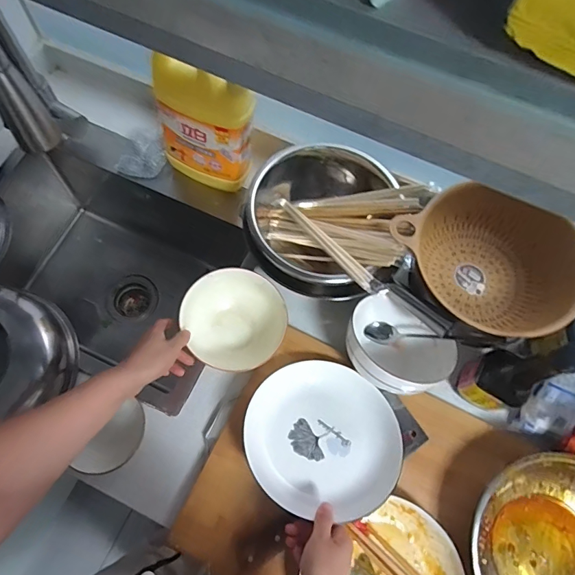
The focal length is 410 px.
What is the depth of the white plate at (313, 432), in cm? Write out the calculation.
Endpoints: (312, 360), (312, 521)
Real span ~ 21.3 cm
Span in pixels = 521 - 360 = 161 px
Depth = focal length * real span / span in pixels = 410 * 21.3 / 161 = 54.2 cm
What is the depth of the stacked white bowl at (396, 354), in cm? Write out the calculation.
Endpoints: (353, 310), (448, 378)
Real span ~ 17.1 cm
Span in pixels = sqrt((448 - 353)**2 + (378 - 310)**2) = 117 px
Depth = focal length * real span / span in pixels = 410 * 17.1 / 117 = 59.9 cm
